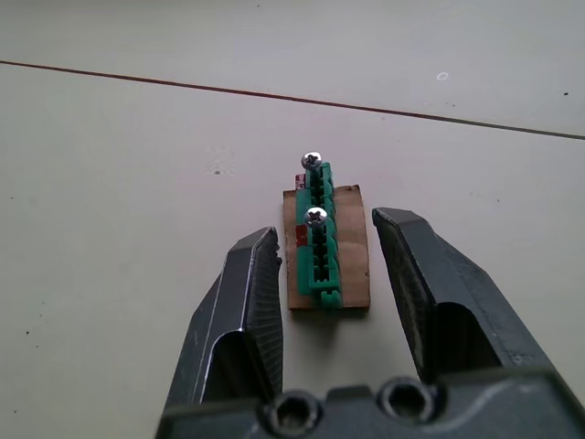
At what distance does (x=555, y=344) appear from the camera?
9.0cm

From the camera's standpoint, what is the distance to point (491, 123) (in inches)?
5.16

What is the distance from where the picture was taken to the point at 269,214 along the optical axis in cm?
12.2

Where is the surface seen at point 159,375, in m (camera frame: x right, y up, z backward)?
(-0.036, -0.043, -0.095)

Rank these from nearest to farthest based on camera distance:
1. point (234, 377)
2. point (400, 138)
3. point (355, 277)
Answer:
1. point (234, 377)
2. point (355, 277)
3. point (400, 138)

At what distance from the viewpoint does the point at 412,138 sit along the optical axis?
0.430 ft

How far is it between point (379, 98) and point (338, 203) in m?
0.054

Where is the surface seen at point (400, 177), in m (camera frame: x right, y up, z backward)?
(0.037, 0.013, -0.123)

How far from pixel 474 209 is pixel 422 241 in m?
0.052

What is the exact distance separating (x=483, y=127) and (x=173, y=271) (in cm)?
12.0

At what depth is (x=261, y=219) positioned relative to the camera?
121 millimetres

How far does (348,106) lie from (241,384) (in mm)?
112

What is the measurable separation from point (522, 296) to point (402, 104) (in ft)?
0.267

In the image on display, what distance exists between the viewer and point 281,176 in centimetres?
12.9

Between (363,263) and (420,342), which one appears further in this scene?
(363,263)

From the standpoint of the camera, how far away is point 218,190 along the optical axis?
0.128 meters

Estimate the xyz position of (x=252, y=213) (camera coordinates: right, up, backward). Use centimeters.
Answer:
(-1.4, 0.1, -12.3)

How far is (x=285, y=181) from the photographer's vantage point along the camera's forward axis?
0.128 meters

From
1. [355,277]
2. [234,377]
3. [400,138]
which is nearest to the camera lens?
[234,377]

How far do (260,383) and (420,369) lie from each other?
1.29 inches

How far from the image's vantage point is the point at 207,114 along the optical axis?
148 millimetres

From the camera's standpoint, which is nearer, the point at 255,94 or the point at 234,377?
the point at 234,377

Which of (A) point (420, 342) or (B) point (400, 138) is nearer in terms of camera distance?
(A) point (420, 342)
